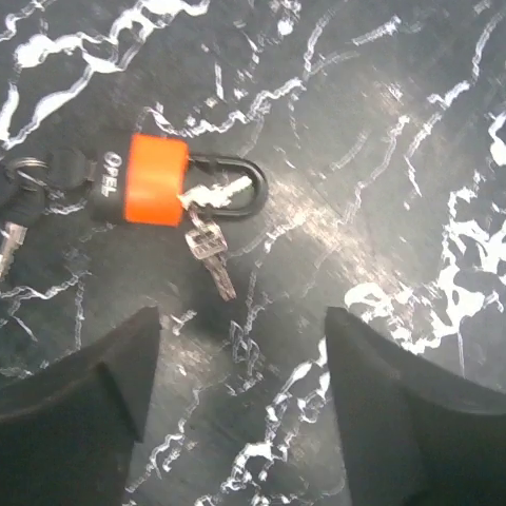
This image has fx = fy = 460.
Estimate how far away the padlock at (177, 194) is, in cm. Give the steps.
True size ≈ 4.2 cm
Edge pixels: (174, 225), (184, 140)
Size in the image = √((184 − 174)² + (225 − 140)²) = 86 px
Depth = focal length × true size / size in the image = 460 × 4.2 / 86 = 22.5 cm
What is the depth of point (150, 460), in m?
0.245
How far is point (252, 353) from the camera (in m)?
0.244
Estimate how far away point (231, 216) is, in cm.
23.8
